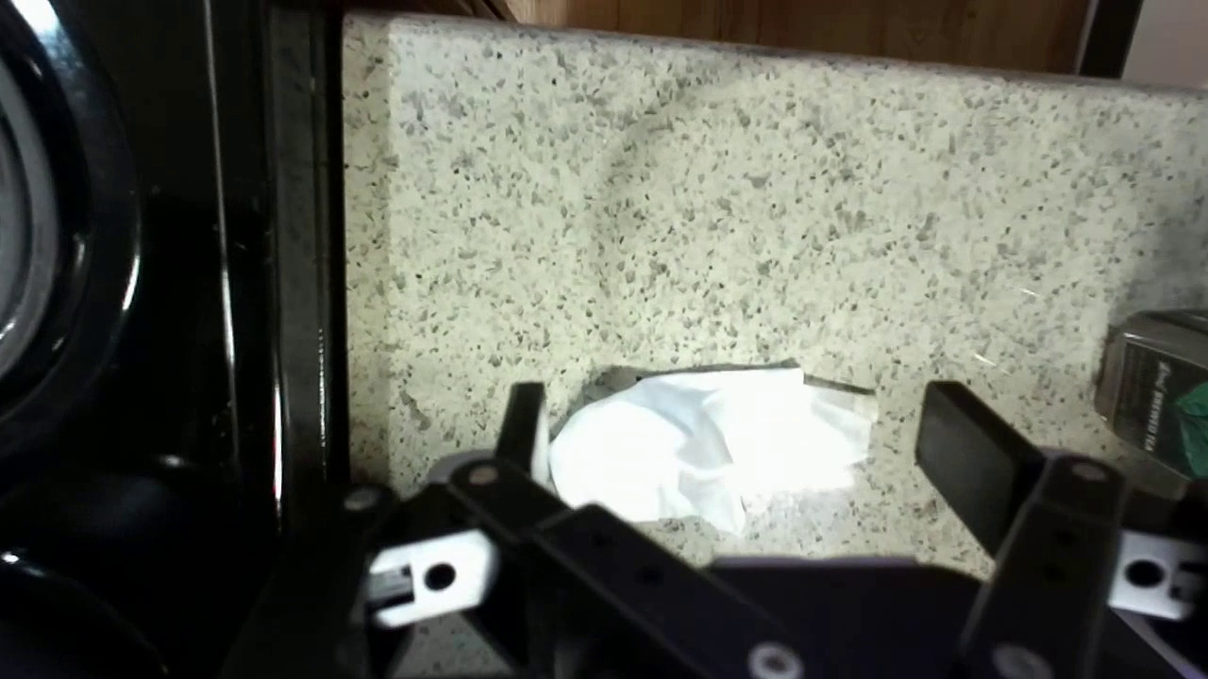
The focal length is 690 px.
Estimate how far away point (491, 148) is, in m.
0.298
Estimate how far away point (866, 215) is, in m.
0.310
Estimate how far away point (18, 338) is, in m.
0.248
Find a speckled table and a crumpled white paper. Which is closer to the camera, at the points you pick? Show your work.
Speckled table: pixel (755, 217), depth ~ 31.0 cm
Crumpled white paper: pixel (642, 453), depth ~ 34.2 cm
Compare the depths: 31.0 < 34.2
Closer to the camera: speckled table
